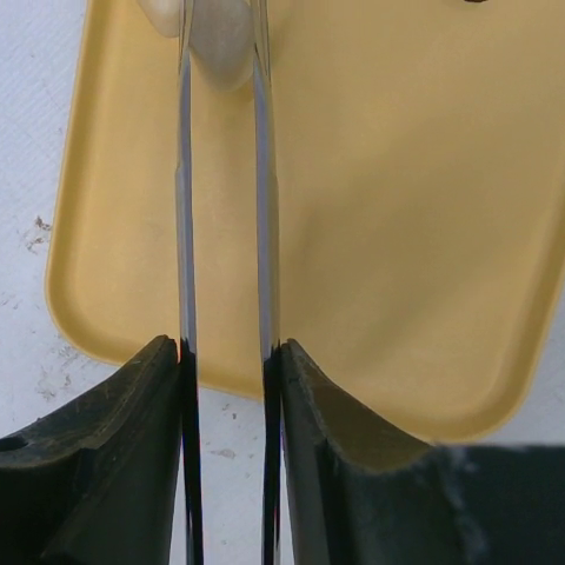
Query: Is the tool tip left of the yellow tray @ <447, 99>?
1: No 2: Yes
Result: 2: Yes
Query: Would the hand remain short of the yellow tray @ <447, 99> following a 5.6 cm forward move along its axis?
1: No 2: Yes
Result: 2: Yes
